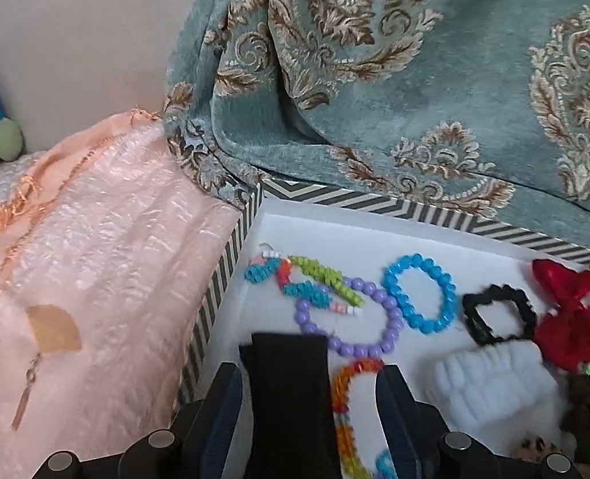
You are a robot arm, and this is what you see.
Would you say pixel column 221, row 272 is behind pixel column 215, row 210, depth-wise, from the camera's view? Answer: no
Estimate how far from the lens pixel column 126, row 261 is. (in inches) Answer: 11 inches
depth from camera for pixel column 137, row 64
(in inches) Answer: 16 inches
